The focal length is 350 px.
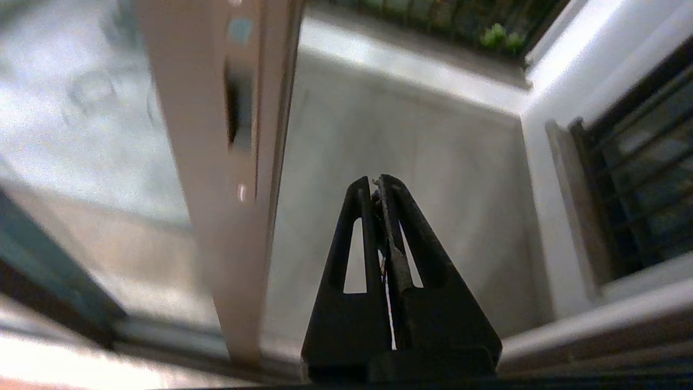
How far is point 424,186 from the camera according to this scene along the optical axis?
155.9cm

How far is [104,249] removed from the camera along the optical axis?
3.930 feet

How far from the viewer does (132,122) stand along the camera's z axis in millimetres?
1414

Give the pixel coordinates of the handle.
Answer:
[239, 116]

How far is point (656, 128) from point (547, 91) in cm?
52.3

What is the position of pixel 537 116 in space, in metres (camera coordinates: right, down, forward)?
(0.888, -0.374, 1.626)

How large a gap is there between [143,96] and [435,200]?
4.393ft

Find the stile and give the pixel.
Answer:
(216, 162)

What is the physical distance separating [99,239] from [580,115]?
1904 mm

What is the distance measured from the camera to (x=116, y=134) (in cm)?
137.6

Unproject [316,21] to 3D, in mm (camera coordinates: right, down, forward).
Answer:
(-148, -820, 1628)

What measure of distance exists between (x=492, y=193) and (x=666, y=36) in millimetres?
794

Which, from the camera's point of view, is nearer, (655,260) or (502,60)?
(655,260)

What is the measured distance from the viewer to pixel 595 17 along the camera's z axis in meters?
1.367

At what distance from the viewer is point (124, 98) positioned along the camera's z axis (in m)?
1.447

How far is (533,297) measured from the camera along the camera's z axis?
1.411 metres

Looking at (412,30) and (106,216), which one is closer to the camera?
(106,216)

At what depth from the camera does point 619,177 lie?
126.4 centimetres
